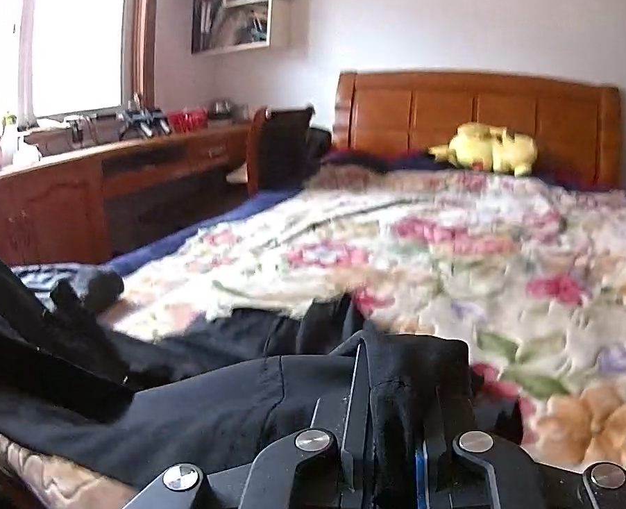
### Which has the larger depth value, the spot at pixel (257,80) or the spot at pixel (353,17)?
spot at pixel (257,80)

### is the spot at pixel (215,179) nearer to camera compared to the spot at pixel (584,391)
No

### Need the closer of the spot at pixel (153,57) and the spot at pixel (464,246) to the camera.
spot at pixel (464,246)

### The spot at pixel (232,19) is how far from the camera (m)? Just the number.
2.13

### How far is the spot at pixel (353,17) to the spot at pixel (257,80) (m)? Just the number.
0.67

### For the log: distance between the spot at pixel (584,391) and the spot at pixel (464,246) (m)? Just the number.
0.60

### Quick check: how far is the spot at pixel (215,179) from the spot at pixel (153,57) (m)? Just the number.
0.74

